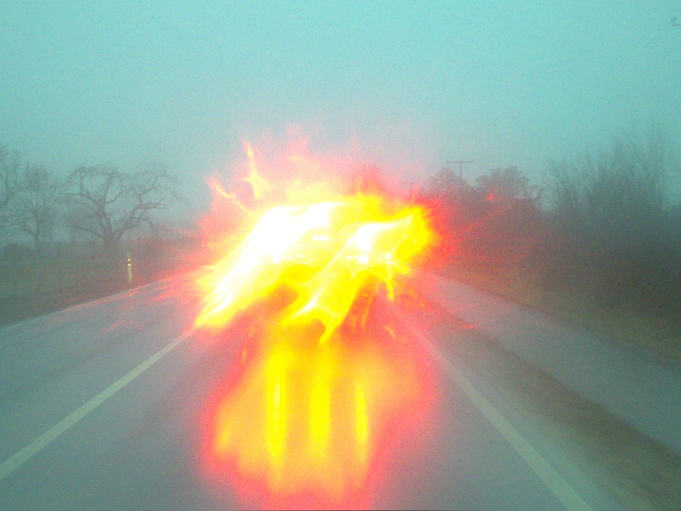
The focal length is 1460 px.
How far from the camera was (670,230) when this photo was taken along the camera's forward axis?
2908 centimetres

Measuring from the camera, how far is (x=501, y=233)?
54.7 metres

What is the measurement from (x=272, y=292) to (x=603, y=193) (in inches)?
717

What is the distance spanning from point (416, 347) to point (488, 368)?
4386 mm

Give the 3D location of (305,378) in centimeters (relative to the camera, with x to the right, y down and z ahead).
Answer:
(-52, 182, 2177)

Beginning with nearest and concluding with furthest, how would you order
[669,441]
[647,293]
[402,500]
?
[402,500]
[669,441]
[647,293]

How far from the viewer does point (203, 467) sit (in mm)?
9371

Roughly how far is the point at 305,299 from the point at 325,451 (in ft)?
7.41

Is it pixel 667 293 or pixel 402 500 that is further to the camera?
pixel 667 293

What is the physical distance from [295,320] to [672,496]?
43.0 ft

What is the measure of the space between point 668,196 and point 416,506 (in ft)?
73.5

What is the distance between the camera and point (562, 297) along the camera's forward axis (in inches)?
1374

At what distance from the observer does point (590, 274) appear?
37.9 meters

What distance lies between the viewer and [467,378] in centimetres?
1544

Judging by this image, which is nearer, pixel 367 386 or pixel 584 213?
pixel 367 386

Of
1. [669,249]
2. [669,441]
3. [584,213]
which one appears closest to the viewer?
[669,441]

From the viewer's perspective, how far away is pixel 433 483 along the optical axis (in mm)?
8827

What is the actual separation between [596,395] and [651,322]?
11766 millimetres

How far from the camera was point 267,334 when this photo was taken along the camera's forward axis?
71.9 ft

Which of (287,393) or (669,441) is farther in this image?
(287,393)

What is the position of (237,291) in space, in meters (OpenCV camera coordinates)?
(-1.53, 0.53, 21.66)

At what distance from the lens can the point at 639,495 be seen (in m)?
9.02

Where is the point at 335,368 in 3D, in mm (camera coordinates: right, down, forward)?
(-75, 1670, 21734)
